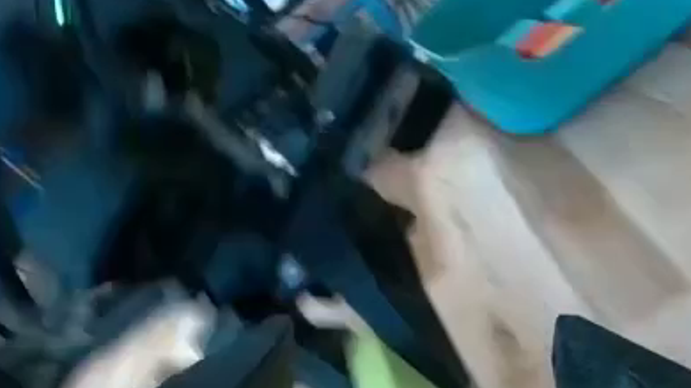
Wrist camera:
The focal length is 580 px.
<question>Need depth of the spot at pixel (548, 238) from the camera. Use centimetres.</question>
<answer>Somewhere near 29.9 centimetres.</answer>
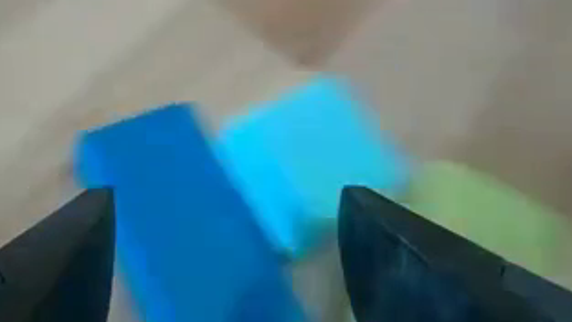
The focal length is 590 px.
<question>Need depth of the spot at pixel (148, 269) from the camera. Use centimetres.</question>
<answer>Somewhere near 12.4 centimetres.</answer>
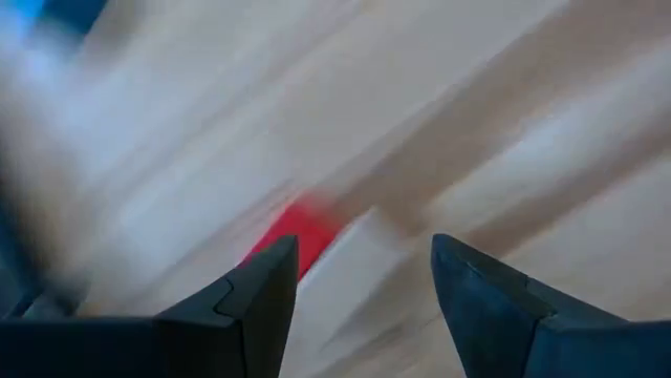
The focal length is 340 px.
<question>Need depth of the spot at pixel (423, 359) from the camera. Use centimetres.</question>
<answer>Somewhere near 18.5 centimetres.</answer>
